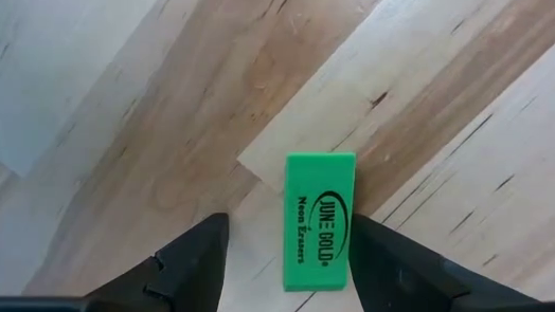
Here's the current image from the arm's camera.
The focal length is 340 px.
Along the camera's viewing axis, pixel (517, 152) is 0.10 metres out.
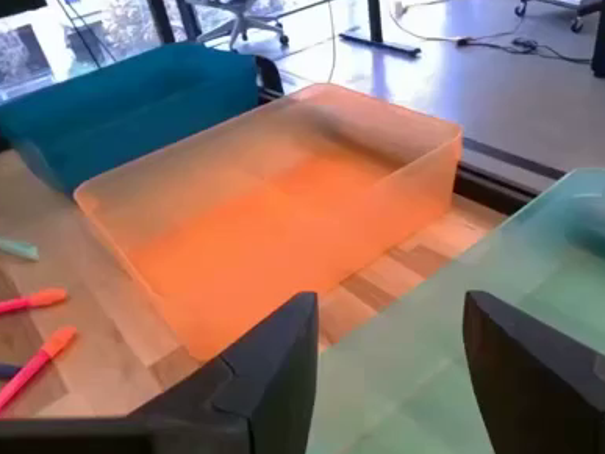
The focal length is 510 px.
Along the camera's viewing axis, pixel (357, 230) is 0.35 metres out.
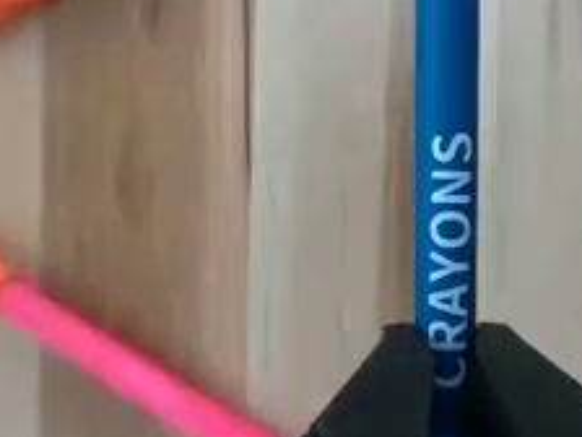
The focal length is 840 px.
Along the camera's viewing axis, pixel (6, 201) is 0.18 metres out.
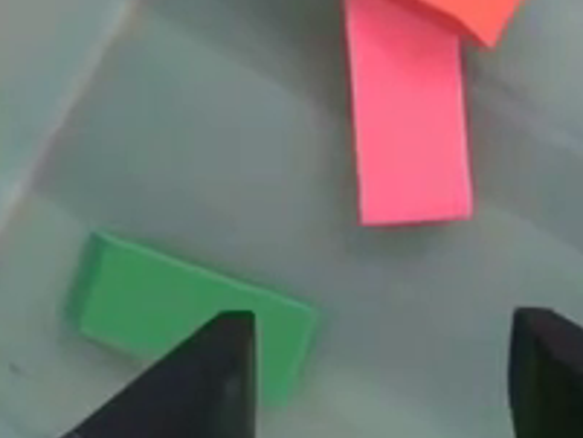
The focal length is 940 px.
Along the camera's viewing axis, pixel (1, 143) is 0.19 metres out.
